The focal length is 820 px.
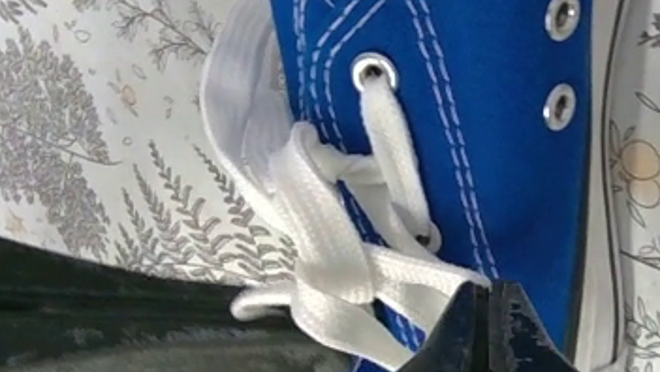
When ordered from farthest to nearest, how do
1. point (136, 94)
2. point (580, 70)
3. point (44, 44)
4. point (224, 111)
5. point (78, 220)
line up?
point (78, 220) → point (44, 44) → point (136, 94) → point (224, 111) → point (580, 70)

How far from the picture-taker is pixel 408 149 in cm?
15.3

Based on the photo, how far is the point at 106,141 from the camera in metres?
0.36

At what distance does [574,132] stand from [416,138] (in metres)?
0.03

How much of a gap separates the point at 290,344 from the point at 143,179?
0.18 meters

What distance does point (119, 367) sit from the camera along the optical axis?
177 millimetres

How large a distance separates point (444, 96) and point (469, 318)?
4.5 centimetres

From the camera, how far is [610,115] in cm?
18.0

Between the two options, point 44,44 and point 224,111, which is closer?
point 224,111

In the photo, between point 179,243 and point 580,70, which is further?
point 179,243

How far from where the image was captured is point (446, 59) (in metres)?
0.14

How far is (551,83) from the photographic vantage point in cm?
14.2

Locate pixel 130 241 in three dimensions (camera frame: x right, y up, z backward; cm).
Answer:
(-8.3, -2.4, -37.0)

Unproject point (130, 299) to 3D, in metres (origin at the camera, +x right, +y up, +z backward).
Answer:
(-0.041, -0.024, -0.184)

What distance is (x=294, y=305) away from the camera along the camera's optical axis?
0.551ft

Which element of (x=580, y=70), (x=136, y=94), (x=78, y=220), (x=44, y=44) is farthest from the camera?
(x=78, y=220)

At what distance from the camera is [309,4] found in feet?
0.51

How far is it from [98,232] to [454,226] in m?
0.26

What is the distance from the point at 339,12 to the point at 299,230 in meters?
0.04

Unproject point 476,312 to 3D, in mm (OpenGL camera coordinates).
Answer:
(22, -19, -121)

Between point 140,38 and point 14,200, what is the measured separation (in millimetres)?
171

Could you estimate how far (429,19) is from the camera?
14.0 cm

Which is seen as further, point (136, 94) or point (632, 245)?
point (136, 94)
